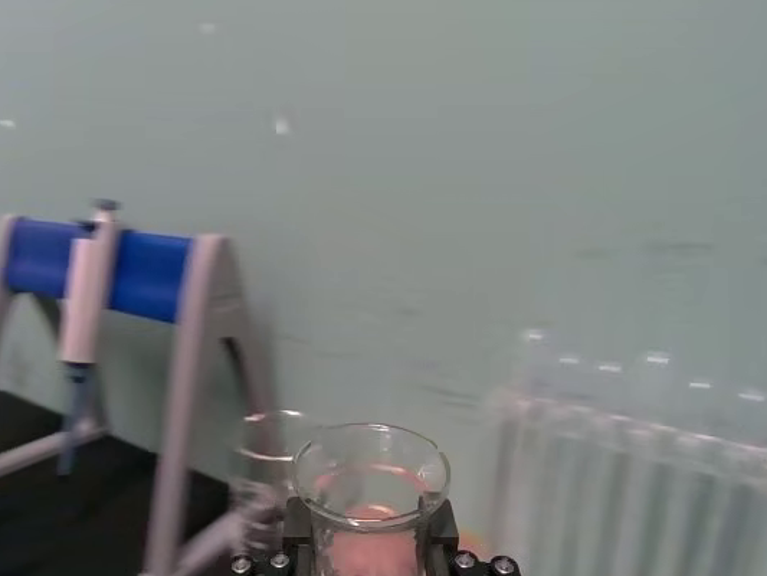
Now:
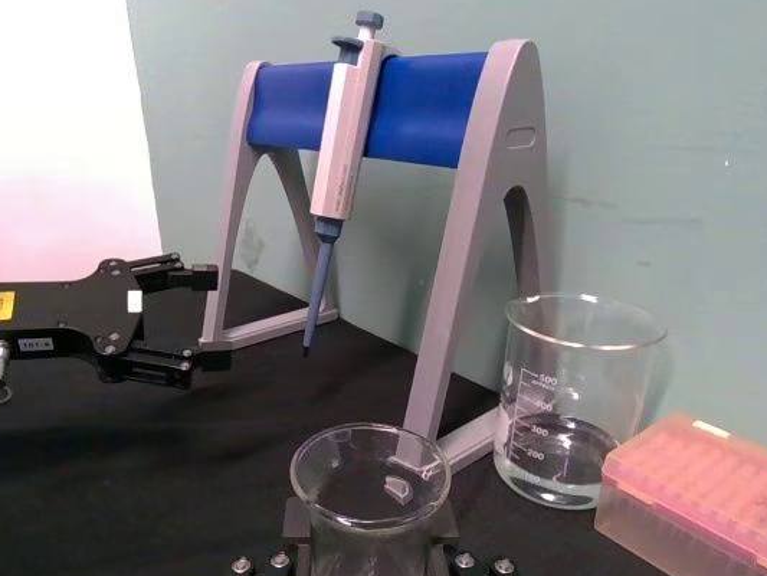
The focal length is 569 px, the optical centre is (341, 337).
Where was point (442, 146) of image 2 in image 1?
[168, 305]
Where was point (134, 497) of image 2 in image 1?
out of view
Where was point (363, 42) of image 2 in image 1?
[99, 222]
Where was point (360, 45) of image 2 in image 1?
[96, 225]
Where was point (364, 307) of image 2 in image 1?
[130, 423]
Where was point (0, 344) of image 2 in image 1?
out of view
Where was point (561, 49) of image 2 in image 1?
[262, 229]
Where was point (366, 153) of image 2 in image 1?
[109, 306]
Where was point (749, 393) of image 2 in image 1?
hidden
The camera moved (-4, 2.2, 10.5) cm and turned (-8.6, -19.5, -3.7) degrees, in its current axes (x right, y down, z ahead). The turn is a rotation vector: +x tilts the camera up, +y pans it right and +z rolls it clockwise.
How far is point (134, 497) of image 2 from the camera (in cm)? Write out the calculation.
Match in image 1: out of view, so can't triangulate
Depth: about 37.5 cm
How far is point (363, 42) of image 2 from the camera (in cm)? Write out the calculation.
Match in image 1: (99, 222)
Lens distortion: small
With the camera's turn undone = (99, 222) rotated by (8.6, 19.5, 3.7) degrees = (311, 133)
Parallax in y = 133 - 42 = 91 px
Pixels from centre = 133 - 337 = -204 px
Depth = (focal length * move down - pixels from centre * move ahead) / parallax = (569 * 2.2 - (-204) * 10.5) / 91 = (1251.8 - (-2142)) / 91 = 3393.8 / 91 = 37.3 cm
